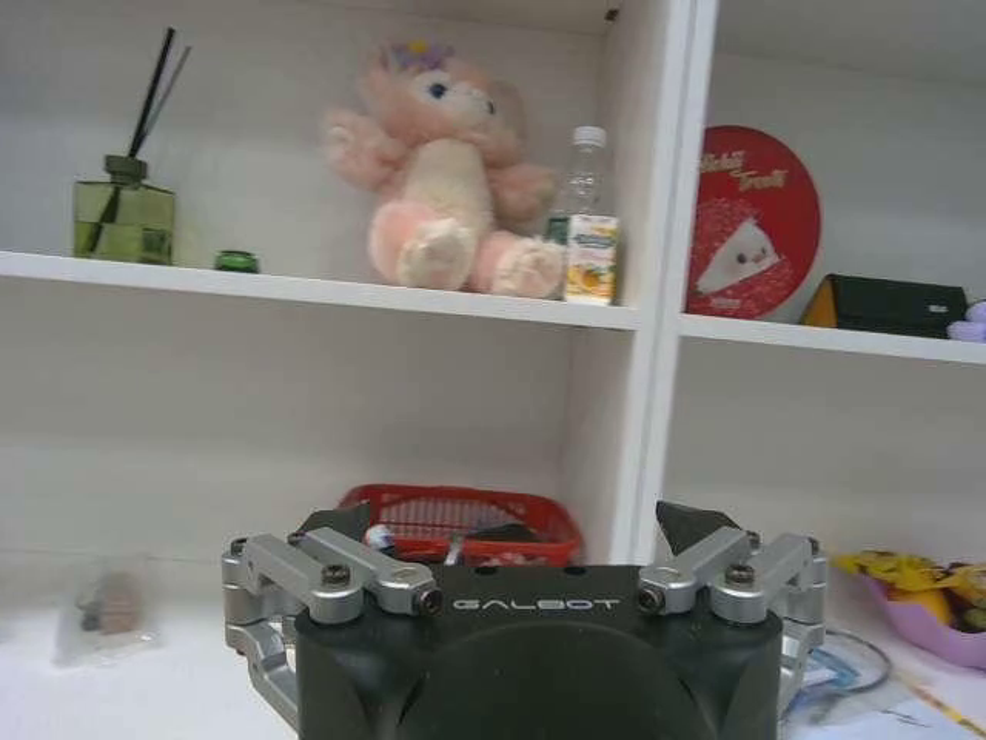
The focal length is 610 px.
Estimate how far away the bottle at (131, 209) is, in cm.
62.2
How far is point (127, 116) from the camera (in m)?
0.68
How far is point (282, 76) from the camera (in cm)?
68.7
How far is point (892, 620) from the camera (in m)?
0.69
